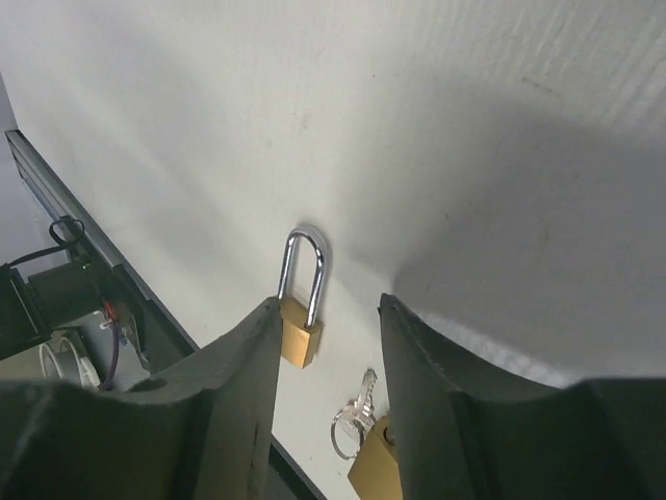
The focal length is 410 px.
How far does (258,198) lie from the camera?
191mm

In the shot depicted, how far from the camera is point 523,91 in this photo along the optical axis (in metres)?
0.096

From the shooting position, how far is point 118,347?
1.792 ft

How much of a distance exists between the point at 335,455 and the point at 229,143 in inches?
7.11

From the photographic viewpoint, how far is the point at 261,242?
8.02 inches

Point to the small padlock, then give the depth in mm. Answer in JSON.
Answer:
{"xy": [301, 323], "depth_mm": 192}

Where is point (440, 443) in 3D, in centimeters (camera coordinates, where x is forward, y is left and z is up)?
(6.1, -1.6, -2.8)

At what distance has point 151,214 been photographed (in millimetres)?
299

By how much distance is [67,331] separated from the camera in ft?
2.460

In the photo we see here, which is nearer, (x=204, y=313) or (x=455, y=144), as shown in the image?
(x=455, y=144)

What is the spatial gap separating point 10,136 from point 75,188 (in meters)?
0.266

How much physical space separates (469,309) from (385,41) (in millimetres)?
86

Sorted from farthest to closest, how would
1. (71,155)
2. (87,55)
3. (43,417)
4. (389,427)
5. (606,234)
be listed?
(71,155)
(87,55)
(389,427)
(606,234)
(43,417)

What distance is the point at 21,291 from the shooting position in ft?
1.308

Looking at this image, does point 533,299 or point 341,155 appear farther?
point 341,155

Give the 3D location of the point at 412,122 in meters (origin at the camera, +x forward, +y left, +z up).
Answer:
(0.120, -0.023, 0.039)

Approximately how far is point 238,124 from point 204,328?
17.9 cm

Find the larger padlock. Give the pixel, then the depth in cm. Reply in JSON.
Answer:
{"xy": [377, 476], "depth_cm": 17.8}

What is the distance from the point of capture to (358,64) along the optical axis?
4.96 inches
